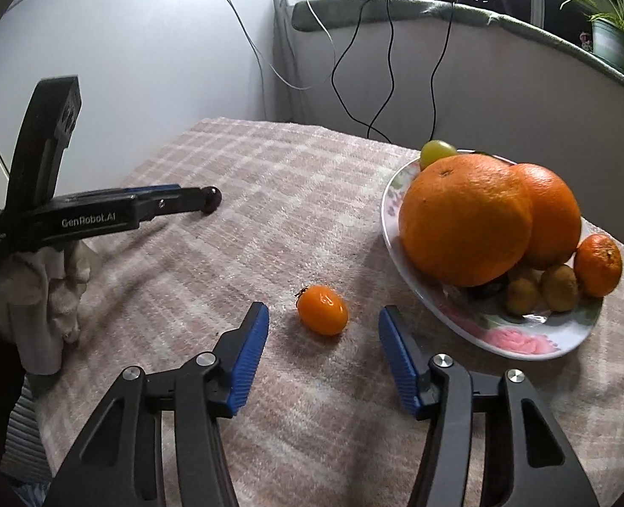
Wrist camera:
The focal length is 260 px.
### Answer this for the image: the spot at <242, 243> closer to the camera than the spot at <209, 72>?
Yes.

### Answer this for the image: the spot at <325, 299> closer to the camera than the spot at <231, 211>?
Yes.

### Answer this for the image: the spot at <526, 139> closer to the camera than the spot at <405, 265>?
No.

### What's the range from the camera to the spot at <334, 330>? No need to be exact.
Approx. 131 mm.

